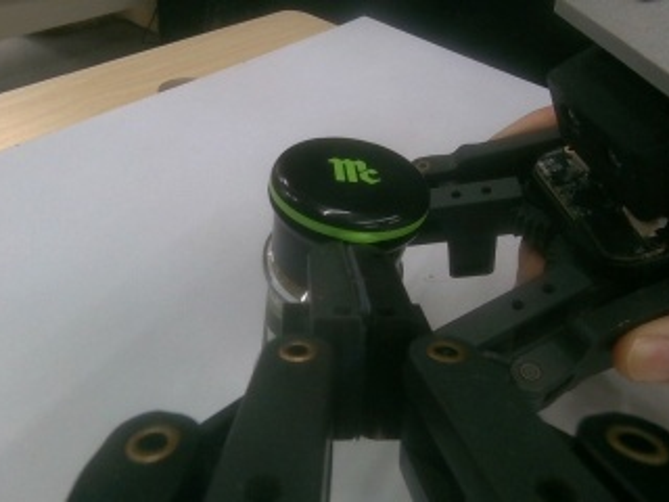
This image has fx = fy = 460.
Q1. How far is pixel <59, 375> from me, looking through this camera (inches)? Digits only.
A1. 6.8

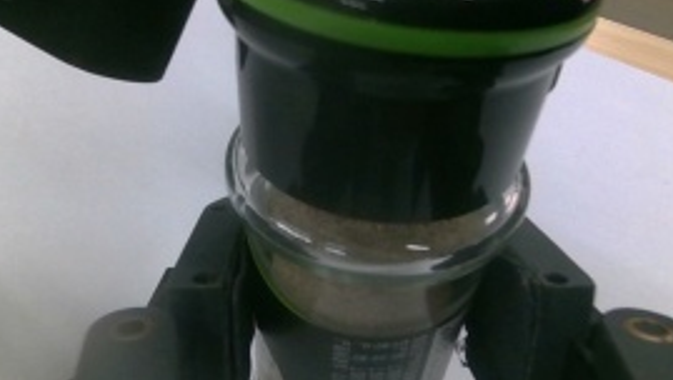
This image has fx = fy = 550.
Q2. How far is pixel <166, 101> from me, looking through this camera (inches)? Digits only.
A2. 9.0

